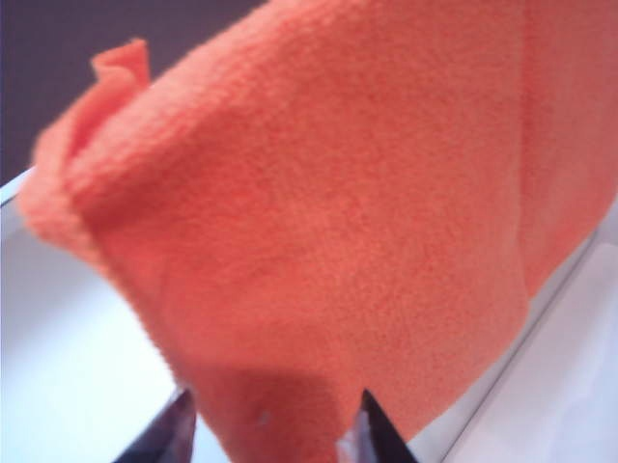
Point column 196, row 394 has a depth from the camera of 101 mm.
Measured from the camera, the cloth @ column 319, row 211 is 101 mm away.
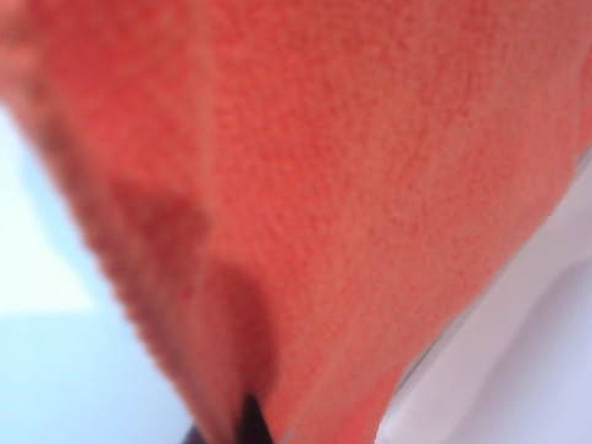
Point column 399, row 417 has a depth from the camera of 200 mm.
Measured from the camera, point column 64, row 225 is 216 mm away.
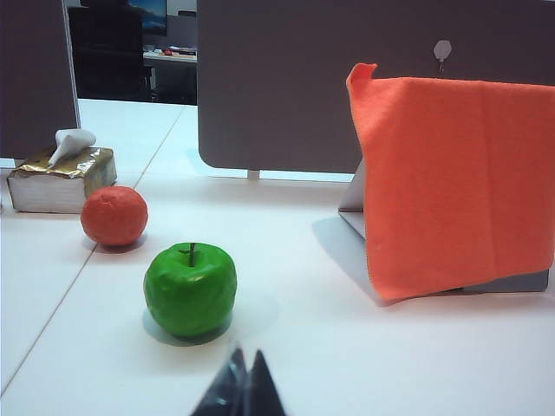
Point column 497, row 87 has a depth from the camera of 426 mm.
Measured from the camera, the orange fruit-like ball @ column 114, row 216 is 443 mm away.
